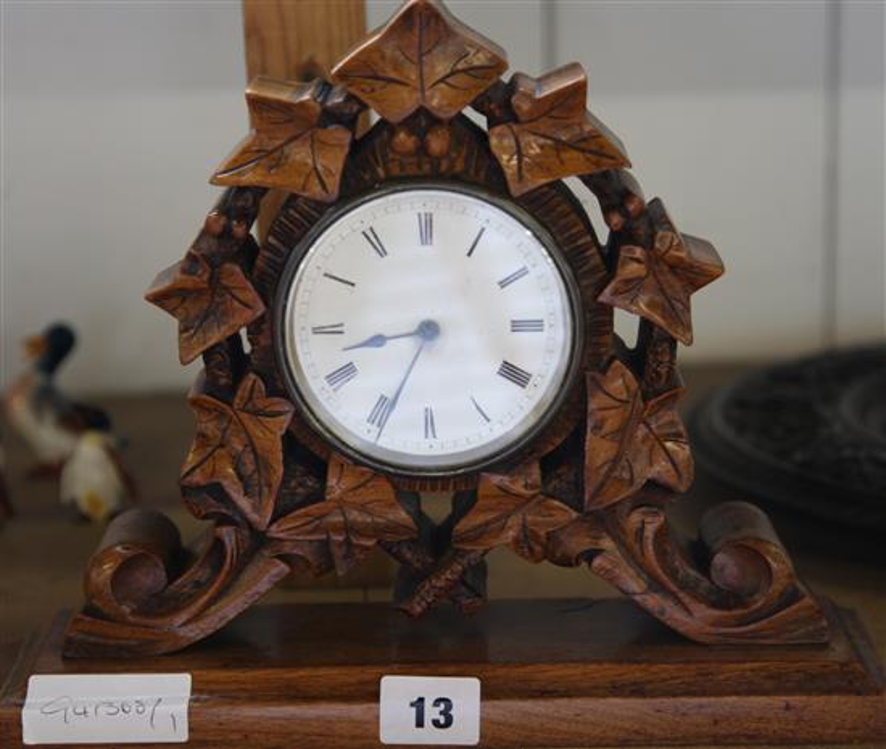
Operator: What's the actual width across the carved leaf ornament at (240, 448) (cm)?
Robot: About 2.8 cm.
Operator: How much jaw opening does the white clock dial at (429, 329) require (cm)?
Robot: 8.8 cm wide.
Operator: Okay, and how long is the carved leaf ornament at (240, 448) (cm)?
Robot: Around 4.6 cm, longest side.
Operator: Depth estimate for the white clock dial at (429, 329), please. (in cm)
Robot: 72.3 cm.
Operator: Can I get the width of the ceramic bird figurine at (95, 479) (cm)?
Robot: Around 2.7 cm across.
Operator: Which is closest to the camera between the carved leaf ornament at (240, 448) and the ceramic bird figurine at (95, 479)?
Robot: It's the carved leaf ornament.
